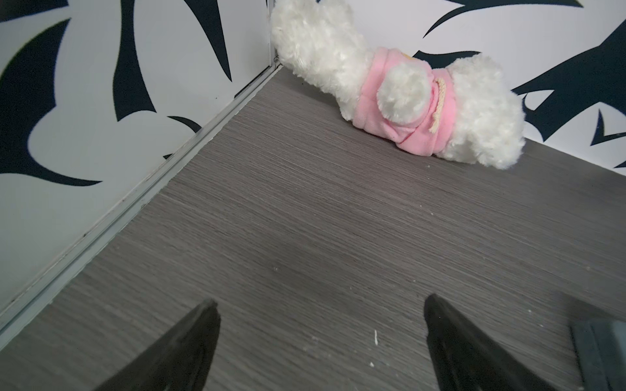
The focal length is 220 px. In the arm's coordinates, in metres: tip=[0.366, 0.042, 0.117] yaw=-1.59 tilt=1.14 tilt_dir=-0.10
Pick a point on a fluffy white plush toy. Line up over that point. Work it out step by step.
Fluffy white plush toy: at (399, 101)
Spot straight below the gripper: (296, 339)
Gap right in the image ≈ 0.098 m
Gap up in the image ≈ 0.204 m
Image right, in the arm's axes = (cos(yaw), sin(yaw)) = (cos(-1.59), sin(-1.59)) = (-0.019, -1.000)
Image up, in the arm's axes = (-sin(yaw), cos(yaw)) = (1.000, -0.019)
Move = gap right × image right + gap up × image up = 0.098 × (-0.019, -1.000) + 0.204 × (1.000, -0.019) = (0.202, -0.102) m
Goal = tip + move = (0.366, 0.042) + (0.202, -0.102) = (0.568, -0.060) m
Length of the move = √(0.202² + (-0.102)²) = 0.226 m
Lined up already (within 0.02 m)? 0.226 ≥ 0.02, so no
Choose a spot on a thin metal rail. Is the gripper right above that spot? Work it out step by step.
Thin metal rail: at (136, 199)
Spot straight below the gripper: (296, 339)
Gap right in the image ≈ -0.191 m
Gap up in the image ≈ 0.130 m
Image right, in the arm's axes = (cos(yaw), sin(yaw)) = (cos(-1.59), sin(-1.59)) = (-0.019, -1.000)
Image up, in the arm's axes = (-sin(yaw), cos(yaw)) = (1.000, -0.019)
Move = gap right × image right + gap up × image up = -0.191 × (-0.019, -1.000) + 0.130 × (1.000, -0.019) = (0.134, 0.189) m
Goal = tip + move = (0.366, 0.042) + (0.134, 0.189) = (0.500, 0.231) m
Length of the move = √(0.134² + 0.189²) = 0.232 m
Lined up (within 0.02 m)? 0.232 ≥ 0.02, so no
